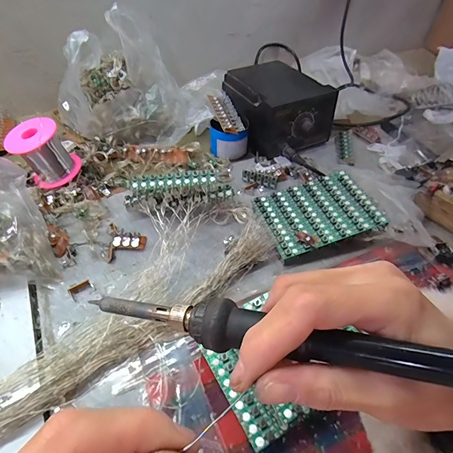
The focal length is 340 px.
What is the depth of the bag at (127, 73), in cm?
47.6
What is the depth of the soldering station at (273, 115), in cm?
50.4
